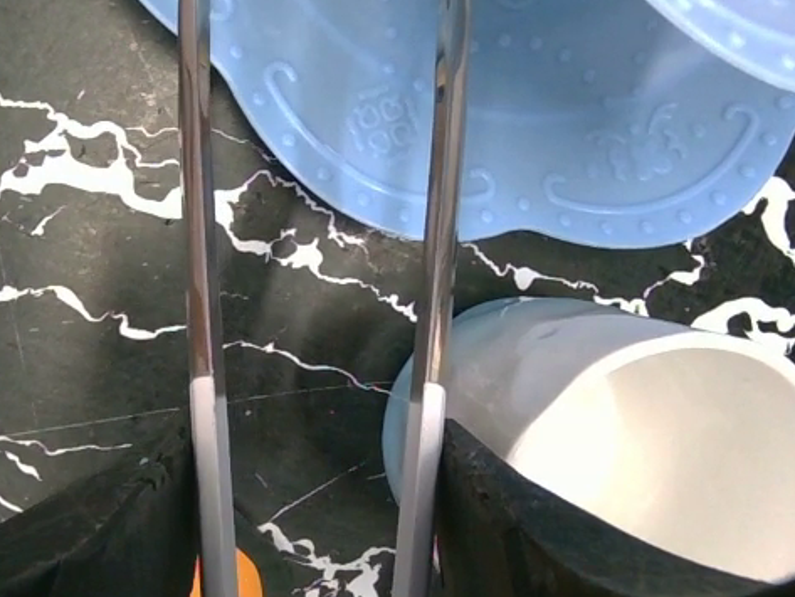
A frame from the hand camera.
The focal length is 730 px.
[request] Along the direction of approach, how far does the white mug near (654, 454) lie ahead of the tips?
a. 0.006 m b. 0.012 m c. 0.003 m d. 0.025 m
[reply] d
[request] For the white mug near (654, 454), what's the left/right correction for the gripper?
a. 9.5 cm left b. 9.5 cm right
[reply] b
